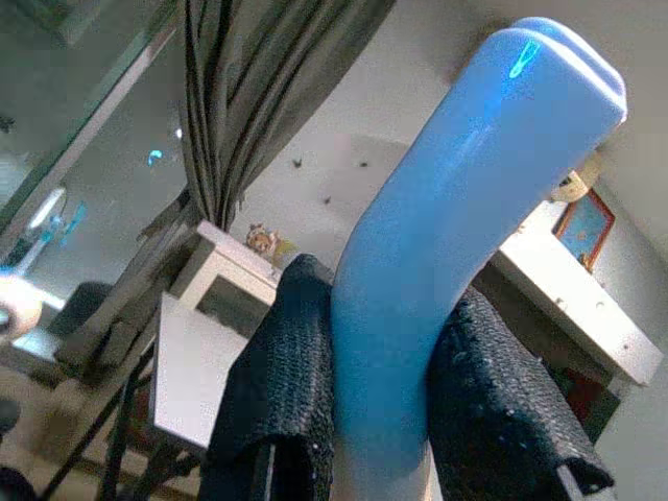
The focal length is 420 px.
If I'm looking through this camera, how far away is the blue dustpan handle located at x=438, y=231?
6.7 centimeters
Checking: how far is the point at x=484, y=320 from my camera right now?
6.9 centimeters
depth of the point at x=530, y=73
6.4 centimeters
